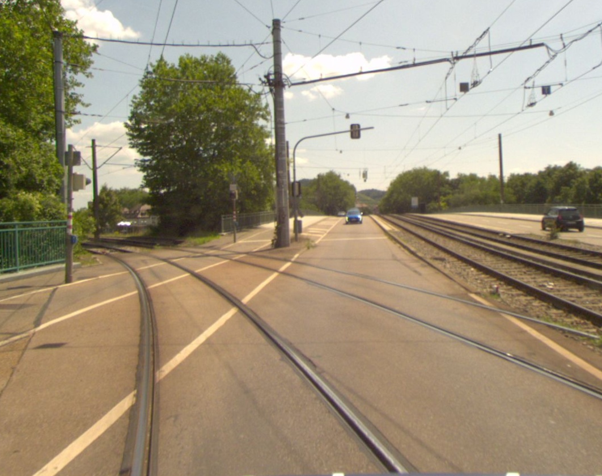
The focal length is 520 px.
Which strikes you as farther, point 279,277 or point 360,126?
point 360,126

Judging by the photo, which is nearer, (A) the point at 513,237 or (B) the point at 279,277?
(B) the point at 279,277

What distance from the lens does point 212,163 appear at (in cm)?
3760

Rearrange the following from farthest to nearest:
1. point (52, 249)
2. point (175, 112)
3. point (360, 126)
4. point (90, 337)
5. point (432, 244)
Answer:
point (175, 112), point (360, 126), point (432, 244), point (52, 249), point (90, 337)

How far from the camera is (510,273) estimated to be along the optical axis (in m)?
13.3

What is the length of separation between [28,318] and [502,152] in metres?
72.1

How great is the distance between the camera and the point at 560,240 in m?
22.1

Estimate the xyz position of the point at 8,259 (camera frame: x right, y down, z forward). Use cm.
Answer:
(-811, 56, 1516)

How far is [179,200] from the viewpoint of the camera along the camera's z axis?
39.7m

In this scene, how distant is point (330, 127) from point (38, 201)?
13.4 metres

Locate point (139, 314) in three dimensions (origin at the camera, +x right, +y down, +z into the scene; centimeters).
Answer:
(-275, 129, 922)

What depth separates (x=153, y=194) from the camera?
41408mm

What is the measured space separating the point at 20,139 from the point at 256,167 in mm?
22129

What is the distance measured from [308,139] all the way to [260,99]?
625 inches

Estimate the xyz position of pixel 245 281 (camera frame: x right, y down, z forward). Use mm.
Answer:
(-1352, 1074, 13266)

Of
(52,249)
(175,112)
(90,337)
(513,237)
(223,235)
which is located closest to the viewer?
(90,337)

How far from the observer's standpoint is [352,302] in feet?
30.1

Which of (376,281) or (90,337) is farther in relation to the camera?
(376,281)

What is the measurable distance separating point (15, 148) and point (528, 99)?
18.1 m

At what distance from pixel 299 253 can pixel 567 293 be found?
1230cm

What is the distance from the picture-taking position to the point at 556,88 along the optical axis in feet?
56.9

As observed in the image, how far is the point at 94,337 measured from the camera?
25.0 feet

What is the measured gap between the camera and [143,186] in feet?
132
